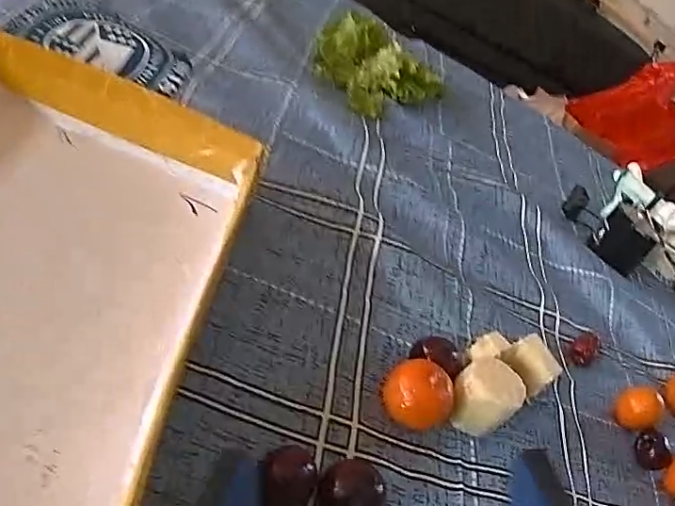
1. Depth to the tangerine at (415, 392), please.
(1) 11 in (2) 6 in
1
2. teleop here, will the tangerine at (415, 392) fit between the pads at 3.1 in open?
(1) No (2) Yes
2
